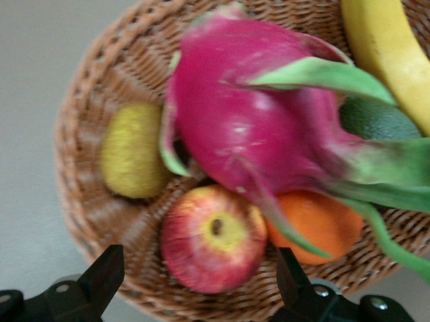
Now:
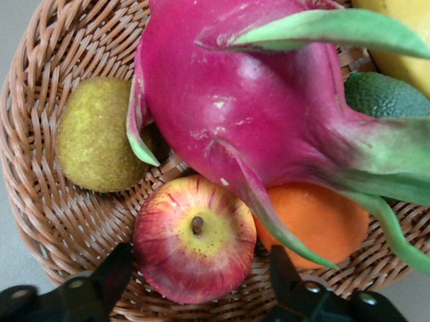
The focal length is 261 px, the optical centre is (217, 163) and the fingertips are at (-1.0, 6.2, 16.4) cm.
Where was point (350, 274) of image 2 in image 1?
[347, 271]
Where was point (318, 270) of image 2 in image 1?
[320, 267]
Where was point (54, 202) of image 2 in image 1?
[96, 205]
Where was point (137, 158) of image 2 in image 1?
[166, 170]
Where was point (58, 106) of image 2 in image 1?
[100, 126]
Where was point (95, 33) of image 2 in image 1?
[132, 65]
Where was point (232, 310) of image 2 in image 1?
[244, 301]
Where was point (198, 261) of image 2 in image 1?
[219, 256]
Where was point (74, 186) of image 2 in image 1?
[112, 192]
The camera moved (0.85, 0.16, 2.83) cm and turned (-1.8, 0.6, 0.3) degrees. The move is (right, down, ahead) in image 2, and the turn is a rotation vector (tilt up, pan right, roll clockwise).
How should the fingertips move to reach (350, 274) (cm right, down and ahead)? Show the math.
Same point in image 1: (347, 271)
Lens distortion: small
Without the rotation = (347, 271) rotated by (1.8, -0.6, -0.3) degrees = (343, 260)
Shift in y = 260 - 274 = -14 px
Pixels from centre = 260 - 163 = 97 px
Depth = (focal length × move down - pixels from centre × move ahead) / shift = (261 × 0.16 - 97 × 2.83) / (-14) = (41.76 - 274.51) / (-14) = -232.75 / (-14) = 16.6 cm
Right of the camera = (x - centre x) × depth / focal length = (350 - 217) × 16.6 / 261 = 8.5 cm
Down from the camera = (y - centre y) × depth / focal length = (274 - 163) × 16.6 / 261 = 7.1 cm
From the fingertips = (right, down, depth) - fingertips = (8.5, 7.1, 16.6) - (-1.0, 6.2, 16.4) = (9.5, 0.9, 0.2) cm
Between the fingers? no
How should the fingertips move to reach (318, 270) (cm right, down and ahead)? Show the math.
Same point in image 1: (320, 267)
Lens distortion: small, but there's too little parallax to triangulate reliably
Estimated depth ≈ 17.4 cm
Right of the camera = (x - centre x) × depth / focal length = (318 - 217) × 17.4 / 261 = 6.7 cm
Down from the camera = (y - centre y) × depth / focal length = (270 - 163) × 17.4 / 261 = 7.1 cm
From the fingertips = (right, down, depth) - fingertips = (6.7, 7.1, 17.4) - (-1.0, 6.2, 16.4) = (7.7, 0.9, 1.0) cm
Between the fingers? no
